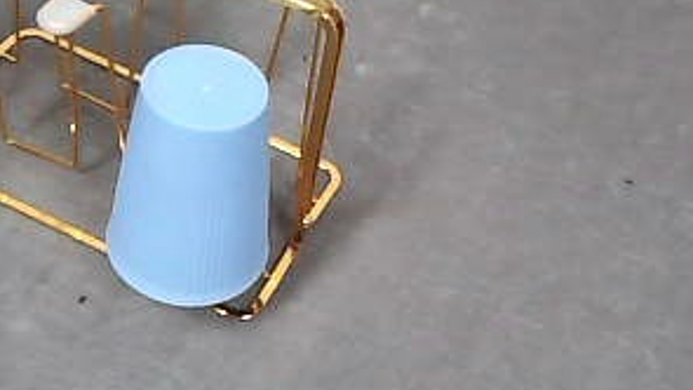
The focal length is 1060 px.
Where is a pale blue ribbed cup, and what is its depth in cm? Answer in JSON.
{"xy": [186, 236], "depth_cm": 48.3}
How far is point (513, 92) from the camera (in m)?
0.701
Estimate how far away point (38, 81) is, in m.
0.644
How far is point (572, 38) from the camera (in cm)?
74.4
